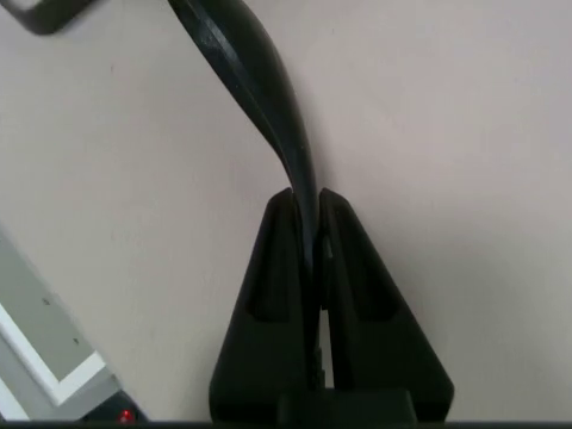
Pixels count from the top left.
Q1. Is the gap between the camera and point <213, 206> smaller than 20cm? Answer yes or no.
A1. yes

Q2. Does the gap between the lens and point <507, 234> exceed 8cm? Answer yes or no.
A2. yes

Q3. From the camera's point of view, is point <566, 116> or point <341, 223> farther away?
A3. point <566, 116>

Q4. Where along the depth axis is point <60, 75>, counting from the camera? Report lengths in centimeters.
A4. 11.6cm

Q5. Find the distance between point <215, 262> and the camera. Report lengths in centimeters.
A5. 10.6cm

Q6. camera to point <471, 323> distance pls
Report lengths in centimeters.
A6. 10.6cm

